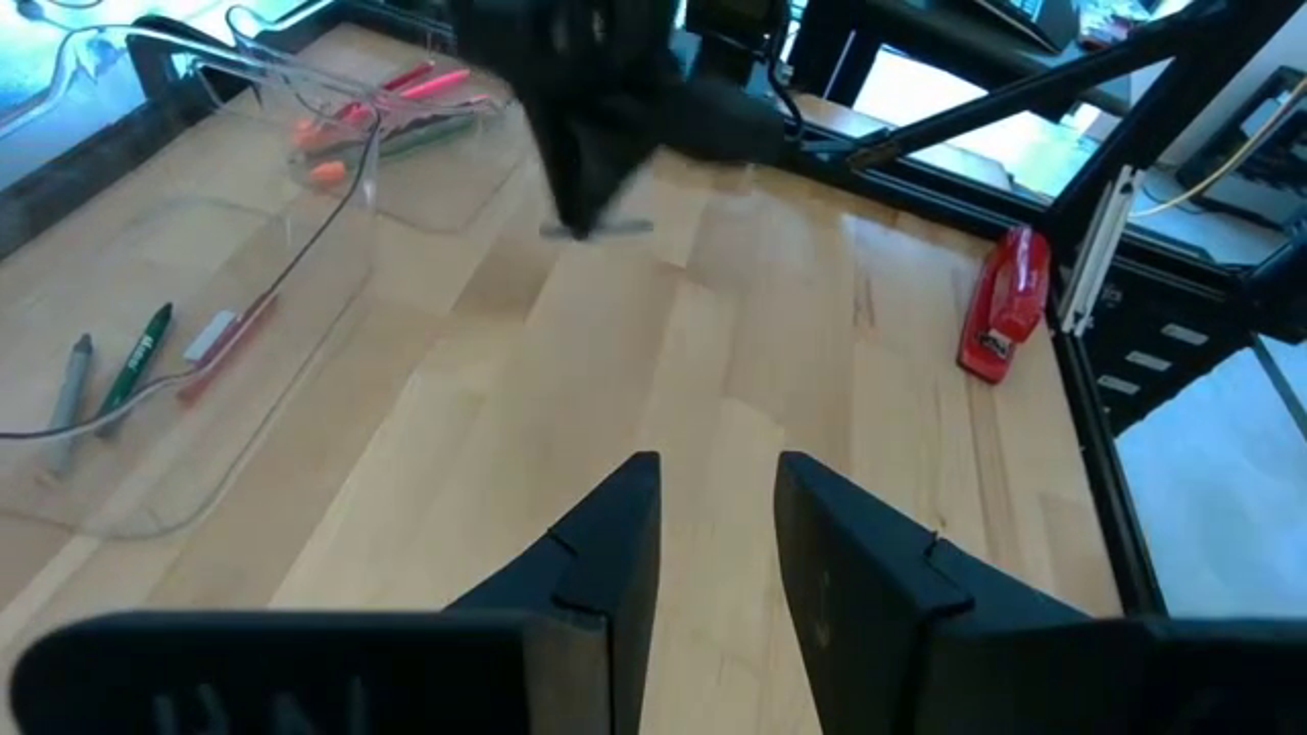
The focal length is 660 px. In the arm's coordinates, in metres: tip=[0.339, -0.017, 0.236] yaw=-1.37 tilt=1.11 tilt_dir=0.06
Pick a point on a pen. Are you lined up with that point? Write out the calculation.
Pen: at (148, 346)
Where the gripper would land if lowered vertically: below the image
Offset right in the image ~ -0.244 m
Offset up in the image ~ 0.203 m
Image right, in the arm's axes = (cos(yaw), sin(yaw)) = (cos(-1.37), sin(-1.37)) = (0.199, -0.980)
Image up, in the arm's axes = (-sin(yaw), cos(yaw)) = (0.980, 0.199)
Move = offset right * image right + offset up * image up = -0.244 * (0.199, -0.980) + 0.203 * (0.980, 0.199) = (0.150, 0.280) m
New position = tip + move = (0.339, -0.017) + (0.150, 0.280) = (0.489, 0.263) m
Length of the move = sqrt(0.150**2 + 0.280**2) = 0.318 m
Lined up (within 0.02 m)? 0.318 >= 0.02, so no
